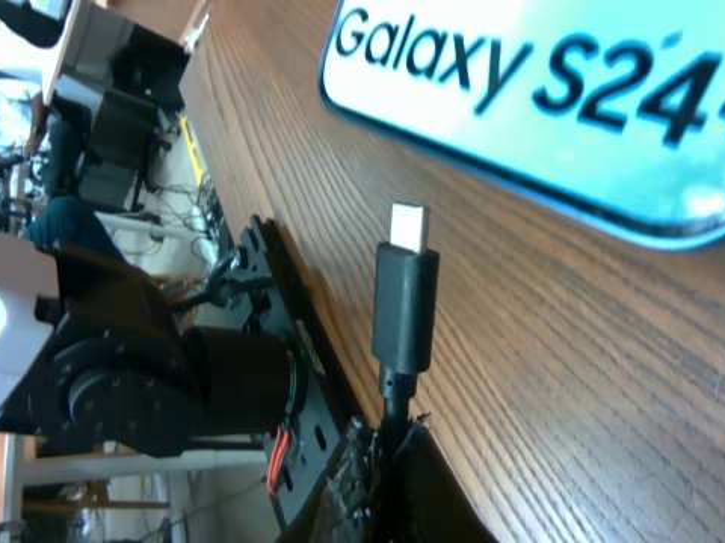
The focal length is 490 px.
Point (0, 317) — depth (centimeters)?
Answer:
19.3 cm
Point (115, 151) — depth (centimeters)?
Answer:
336.2 cm
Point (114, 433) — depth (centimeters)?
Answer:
23.0 cm
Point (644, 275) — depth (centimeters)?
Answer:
18.5 cm
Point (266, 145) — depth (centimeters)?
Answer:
46.6 cm
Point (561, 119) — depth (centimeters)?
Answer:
5.2 cm
